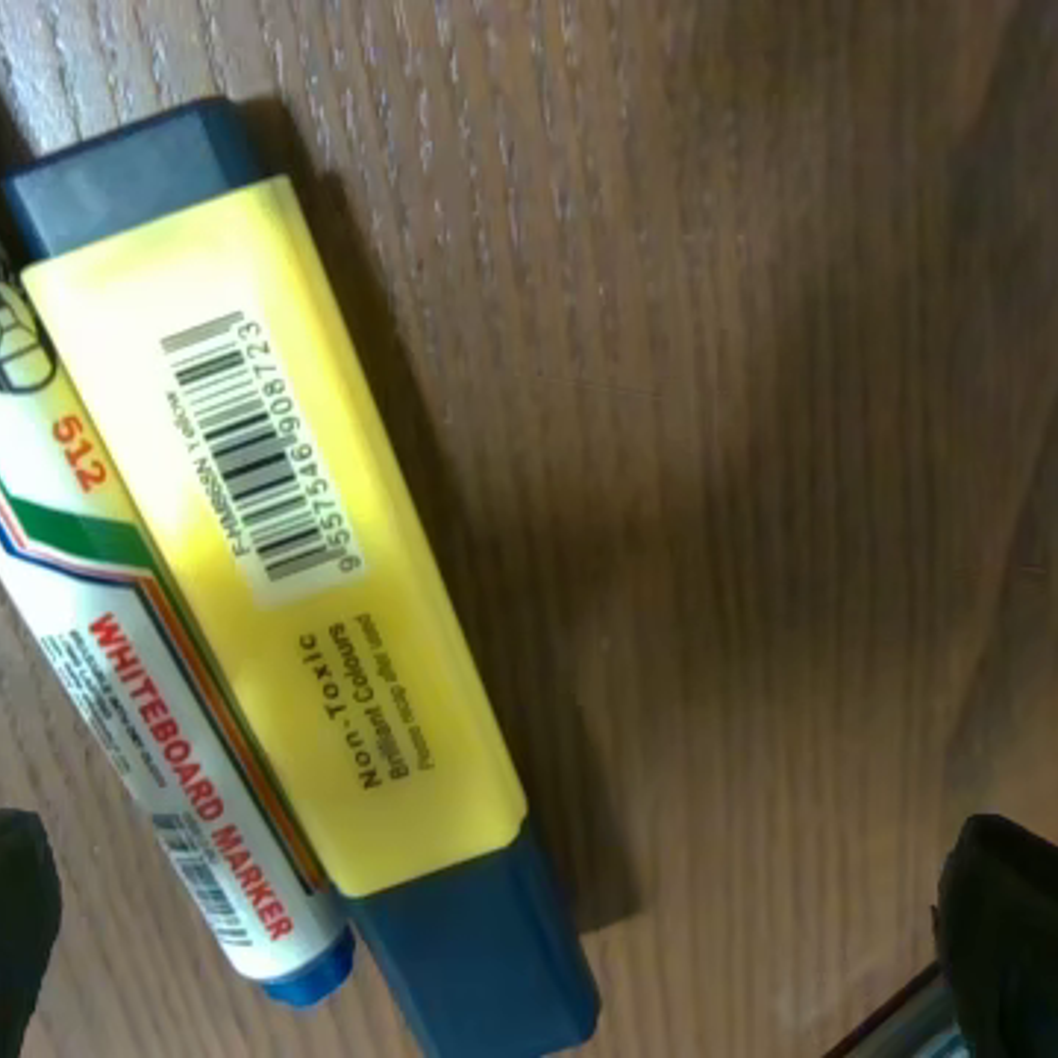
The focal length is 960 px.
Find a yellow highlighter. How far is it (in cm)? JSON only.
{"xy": [177, 289], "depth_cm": 8.5}
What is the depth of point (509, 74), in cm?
9.5
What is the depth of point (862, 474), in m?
0.115
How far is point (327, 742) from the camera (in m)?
0.102
